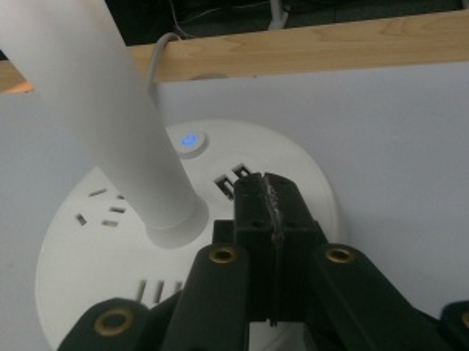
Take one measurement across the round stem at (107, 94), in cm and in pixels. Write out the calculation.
Physical size: about 2.1 cm
Opposite edges: (67, 128), (137, 71)
Size in pixels = sqrt((137 - 67)^2 + (128 - 71)^2) = 90 px
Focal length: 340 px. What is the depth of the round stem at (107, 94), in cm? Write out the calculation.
Distance = focal length * physical size / size in pixels = 340 * 2.1 / 90 = 7.9 cm
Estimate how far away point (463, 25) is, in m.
0.25
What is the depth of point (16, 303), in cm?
15.5
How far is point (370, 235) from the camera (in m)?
0.14
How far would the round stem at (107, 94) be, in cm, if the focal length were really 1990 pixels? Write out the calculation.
Distance = focal length * physical size / size in pixels = 1990 * 2.1 / 90 = 46.4 cm
